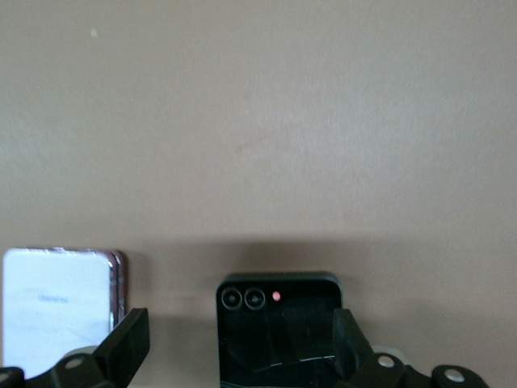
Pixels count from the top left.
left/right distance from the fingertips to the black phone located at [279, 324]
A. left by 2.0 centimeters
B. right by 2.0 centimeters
B
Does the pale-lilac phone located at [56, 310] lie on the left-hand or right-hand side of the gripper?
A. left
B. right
A
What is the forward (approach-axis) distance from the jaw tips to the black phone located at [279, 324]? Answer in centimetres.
0.5 centimeters.
